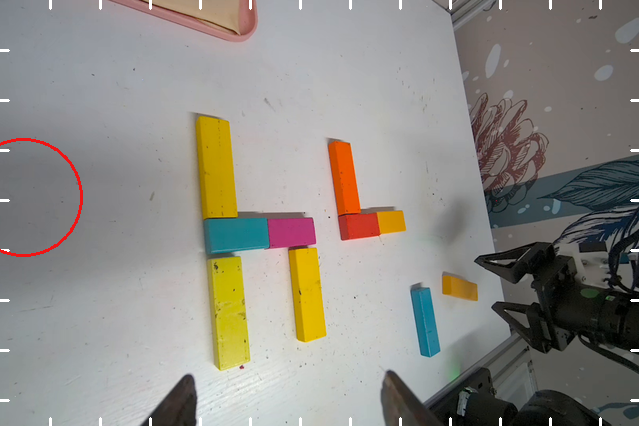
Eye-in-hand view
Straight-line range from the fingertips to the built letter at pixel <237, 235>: 16.4 cm.
